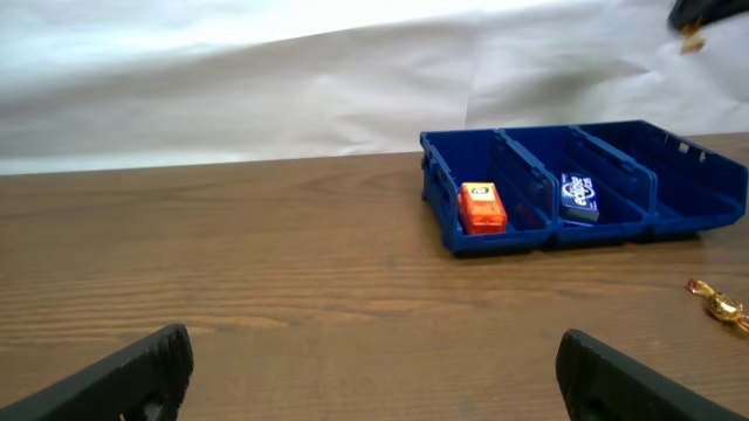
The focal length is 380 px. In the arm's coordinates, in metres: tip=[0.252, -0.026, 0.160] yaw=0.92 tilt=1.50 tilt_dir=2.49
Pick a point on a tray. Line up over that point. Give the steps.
Tray: at (632, 214)
Spot straight below the gripper: below the picture
Error right in the picture ≈ 0.250 m
Error up in the picture ≈ 0.278 m
Picture right, in the arm's axes = (cos(yaw), sin(yaw)) = (cos(0.92), sin(0.92)) = (0.606, 0.796)
Picture up, in the arm's axes = (-sin(yaw), cos(yaw)) = (-0.796, 0.606)
Move = error right * picture right + error up * picture up = 0.250 * (0.606, 0.796) + 0.278 * (-0.796, 0.606) = (-0.070, 0.367) m
New position = tip + move = (0.252, -0.026) + (-0.070, 0.367) = (0.182, 0.341) m
Length of the move = sqrt((-0.070)^2 + 0.367^2) = 0.374 m
Lined up already (within 0.02 m)? 0.374 >= 0.02, so no
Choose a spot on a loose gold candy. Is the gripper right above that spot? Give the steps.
Loose gold candy: at (720, 305)
Spot straight below the gripper: below the picture
Error right in the picture ≈ 0.279 m
Error up in the picture ≈ 0.182 m
Picture right, in the arm's axes = (cos(yaw), sin(yaw)) = (cos(0.92), sin(0.92)) = (0.606, 0.796)
Picture up, in the arm's axes = (-sin(yaw), cos(yaw)) = (-0.796, 0.606)
Move = error right * picture right + error up * picture up = 0.279 * (0.606, 0.796) + 0.182 * (-0.796, 0.606) = (0.024, 0.332) m
New position = tip + move = (0.252, -0.026) + (0.024, 0.332) = (0.276, 0.306) m
Length of the move = sqrt(0.024^2 + 0.332^2) = 0.333 m
Lined up (within 0.02 m)? 0.333 >= 0.02, so no
